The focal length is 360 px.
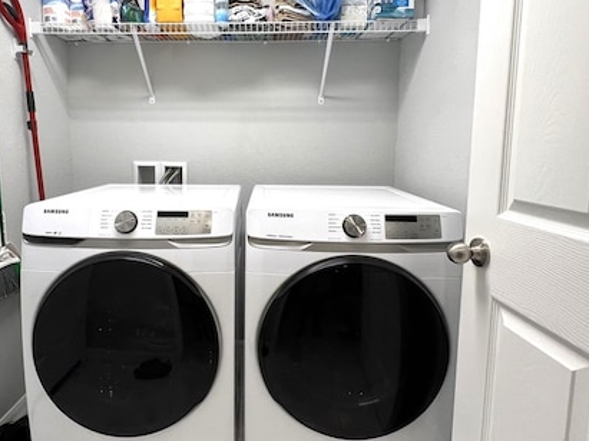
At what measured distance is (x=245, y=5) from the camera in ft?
4.67

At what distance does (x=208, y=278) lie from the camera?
1101mm

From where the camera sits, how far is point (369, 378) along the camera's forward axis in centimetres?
122

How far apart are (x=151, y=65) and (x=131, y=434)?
1.59 m

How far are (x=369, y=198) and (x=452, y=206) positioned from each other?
0.30 meters

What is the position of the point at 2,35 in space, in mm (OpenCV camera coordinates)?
(-1137, -722, 1185)

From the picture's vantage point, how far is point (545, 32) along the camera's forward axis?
0.65m

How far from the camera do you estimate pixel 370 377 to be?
121 cm

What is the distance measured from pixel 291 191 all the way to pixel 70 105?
4.13 ft

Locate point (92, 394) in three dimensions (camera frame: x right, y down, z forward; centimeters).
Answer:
(-65, 55, 113)

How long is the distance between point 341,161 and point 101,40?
1356 millimetres

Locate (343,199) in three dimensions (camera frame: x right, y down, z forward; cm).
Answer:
(17, -9, 136)

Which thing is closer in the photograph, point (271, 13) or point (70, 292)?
point (70, 292)

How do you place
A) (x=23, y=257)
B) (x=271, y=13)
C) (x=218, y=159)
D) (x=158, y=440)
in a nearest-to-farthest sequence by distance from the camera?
(x=23, y=257)
(x=158, y=440)
(x=271, y=13)
(x=218, y=159)

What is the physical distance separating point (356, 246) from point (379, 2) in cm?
100

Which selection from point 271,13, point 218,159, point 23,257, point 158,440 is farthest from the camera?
point 218,159

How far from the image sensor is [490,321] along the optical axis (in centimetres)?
85

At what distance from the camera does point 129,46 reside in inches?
65.1

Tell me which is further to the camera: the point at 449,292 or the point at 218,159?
the point at 218,159

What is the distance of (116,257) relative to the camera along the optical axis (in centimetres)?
104

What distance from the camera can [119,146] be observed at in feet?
5.78

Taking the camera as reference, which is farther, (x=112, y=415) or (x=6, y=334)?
(x=6, y=334)

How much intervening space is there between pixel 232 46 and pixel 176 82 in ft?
1.11
